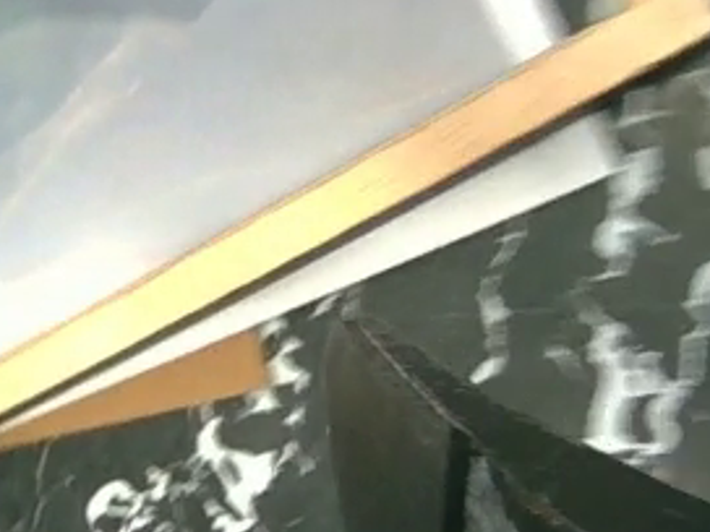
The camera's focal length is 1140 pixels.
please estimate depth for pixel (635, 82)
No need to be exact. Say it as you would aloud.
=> thirty-one centimetres
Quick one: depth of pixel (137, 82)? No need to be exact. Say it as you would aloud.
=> thirty-six centimetres
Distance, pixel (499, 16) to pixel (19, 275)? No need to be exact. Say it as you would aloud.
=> eighteen centimetres
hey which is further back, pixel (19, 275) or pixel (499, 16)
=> pixel (19, 275)
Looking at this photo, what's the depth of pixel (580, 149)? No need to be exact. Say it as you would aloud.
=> thirty-two centimetres
